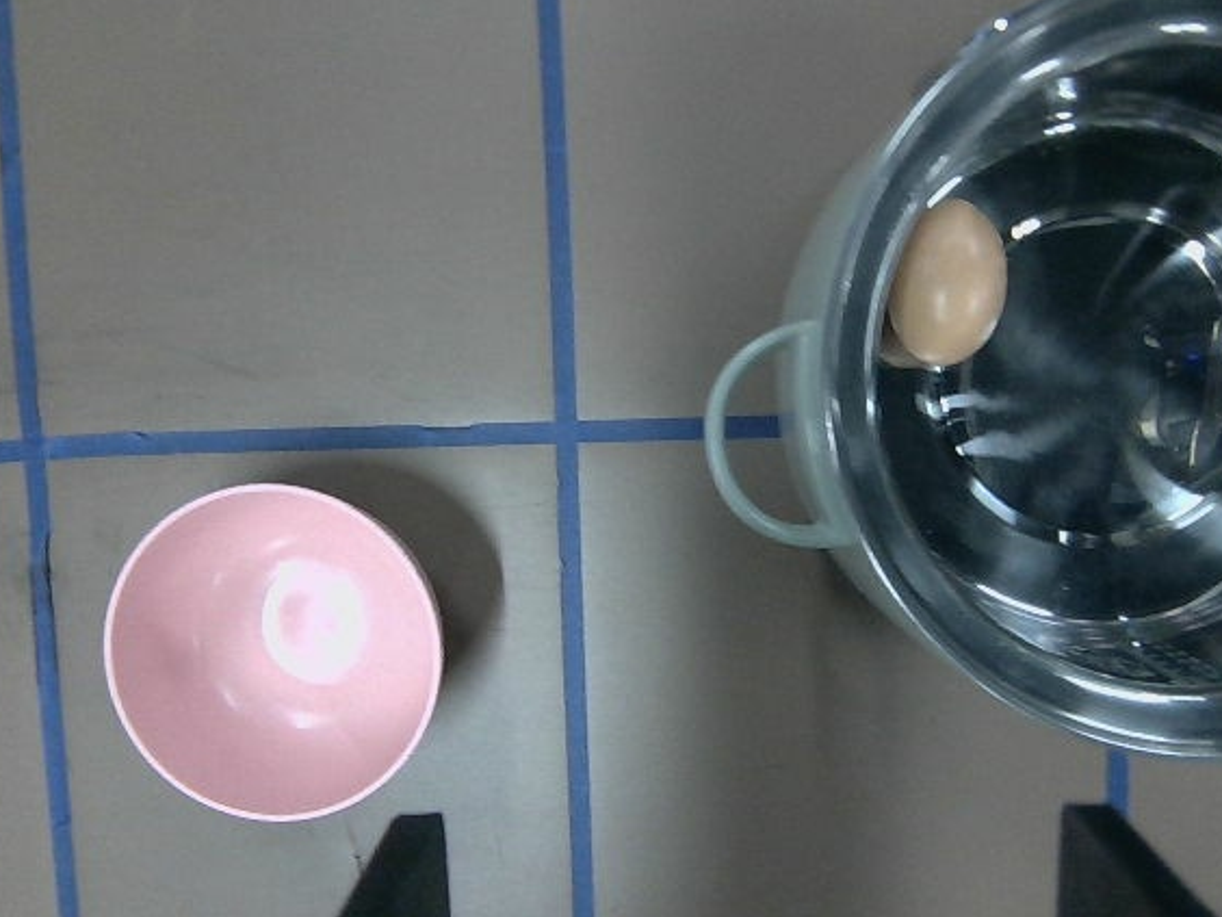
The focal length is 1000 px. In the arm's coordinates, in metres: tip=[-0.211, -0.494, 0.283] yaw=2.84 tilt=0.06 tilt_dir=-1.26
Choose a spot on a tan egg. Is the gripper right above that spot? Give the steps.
Tan egg: at (947, 293)
Where the gripper would land: (717, 564)
Gap right in the picture ≈ 0.081 m
Gap up in the picture ≈ 0.109 m
Picture right, in the arm's axes = (cos(yaw), sin(yaw)) = (cos(2.84), sin(2.84)) = (-0.955, 0.297)
Picture up, in the arm's axes = (-sin(yaw), cos(yaw)) = (-0.297, -0.955)
Move = gap right · picture right + gap up · picture up = 0.081 · (-0.955, 0.297) + 0.109 · (-0.297, -0.955) = (-0.110, -0.080) m
Target = tip + move = (-0.211, -0.494) + (-0.110, -0.080) = (-0.321, -0.574) m
Length of the move = √((-0.110)² + (-0.080)²) = 0.136 m
Lined up (within 0.02 m)? 0.136 ≥ 0.02, so no
